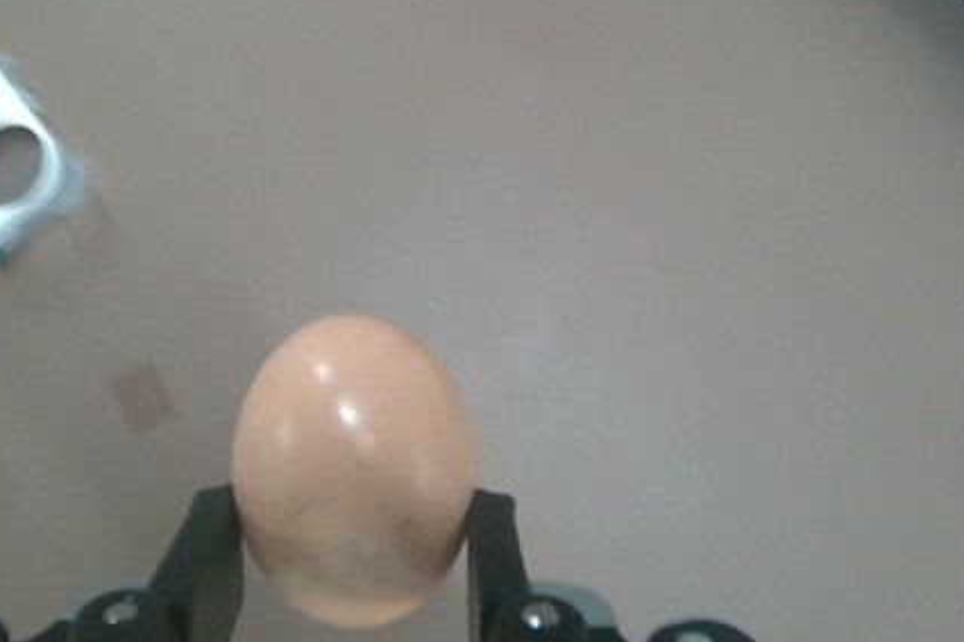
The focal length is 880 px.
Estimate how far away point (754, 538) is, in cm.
41.1
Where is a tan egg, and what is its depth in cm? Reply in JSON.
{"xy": [352, 468], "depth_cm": 14.8}
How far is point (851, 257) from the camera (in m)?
0.438
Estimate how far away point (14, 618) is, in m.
0.406
